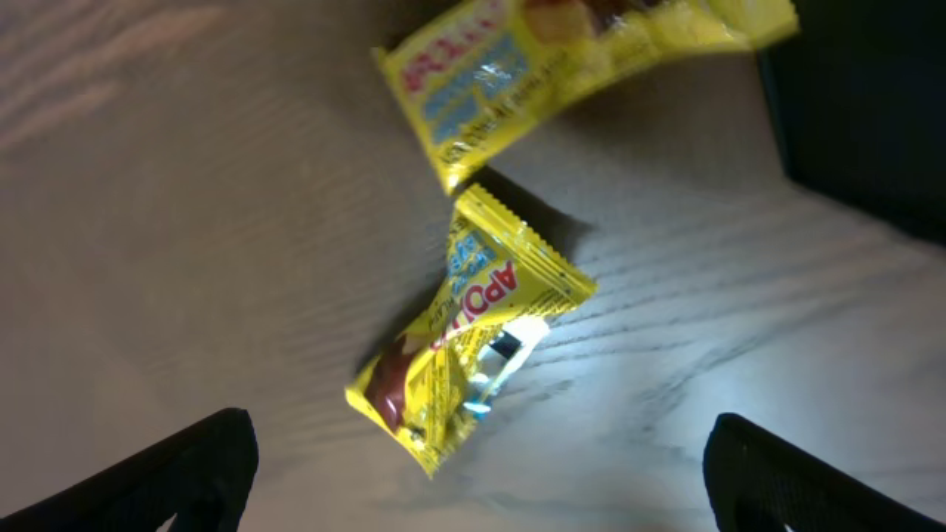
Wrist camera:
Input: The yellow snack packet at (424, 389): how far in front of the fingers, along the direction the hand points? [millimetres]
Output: It's 57 millimetres.
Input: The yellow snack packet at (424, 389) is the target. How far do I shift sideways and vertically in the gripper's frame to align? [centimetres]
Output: Move 1.7 centimetres to the left and 3.7 centimetres down.
